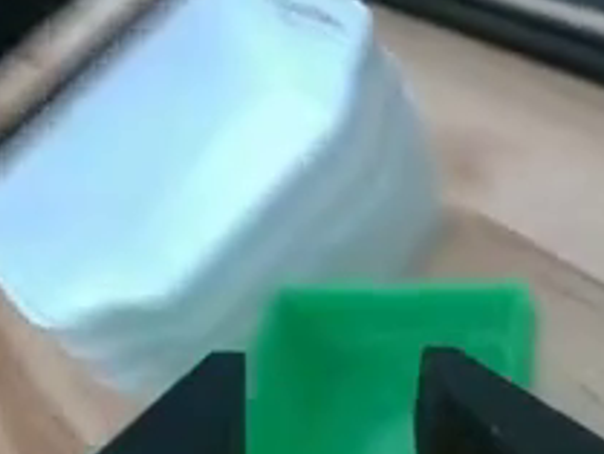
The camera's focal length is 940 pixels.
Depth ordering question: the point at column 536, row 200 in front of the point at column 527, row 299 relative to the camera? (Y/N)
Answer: N
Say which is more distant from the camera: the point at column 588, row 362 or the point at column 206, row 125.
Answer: the point at column 206, row 125
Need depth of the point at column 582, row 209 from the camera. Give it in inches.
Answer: 18.2 inches
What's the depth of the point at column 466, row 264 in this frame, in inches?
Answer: 18.4 inches
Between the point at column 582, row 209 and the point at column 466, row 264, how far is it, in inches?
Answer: 2.4 inches
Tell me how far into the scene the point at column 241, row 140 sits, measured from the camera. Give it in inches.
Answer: 20.9 inches
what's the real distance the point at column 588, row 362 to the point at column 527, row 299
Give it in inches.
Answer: 2.9 inches
